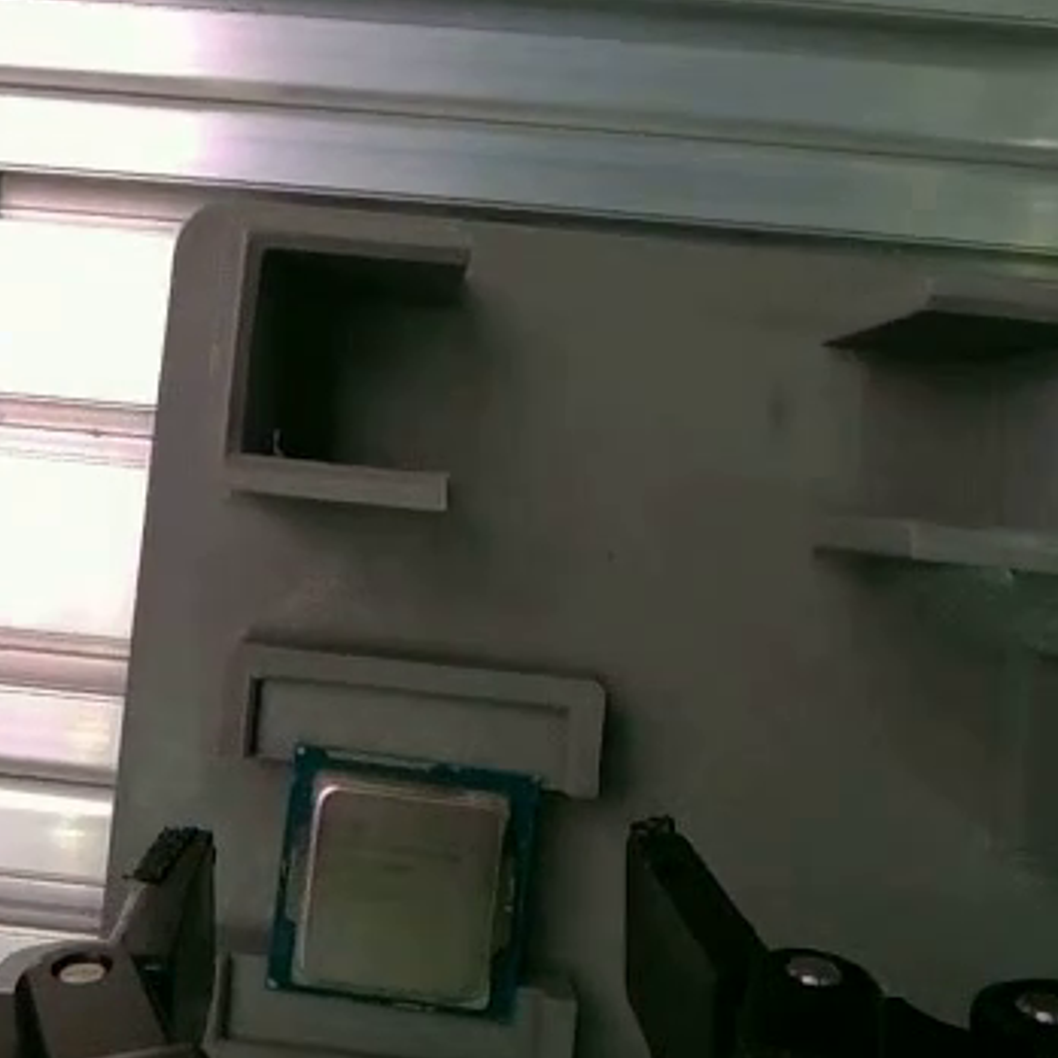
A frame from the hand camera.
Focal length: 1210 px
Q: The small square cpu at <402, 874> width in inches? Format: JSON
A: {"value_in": 1.4}
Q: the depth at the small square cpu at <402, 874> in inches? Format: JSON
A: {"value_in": 7.1}
